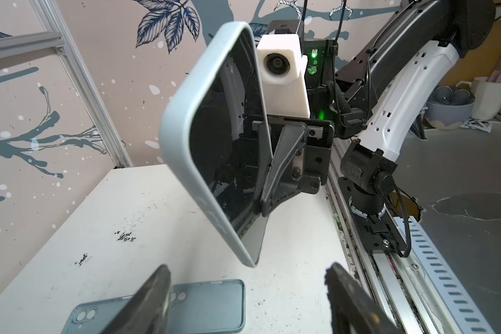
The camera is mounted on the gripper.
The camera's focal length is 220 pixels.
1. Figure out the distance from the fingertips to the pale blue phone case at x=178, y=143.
Close to 6.2 centimeters.
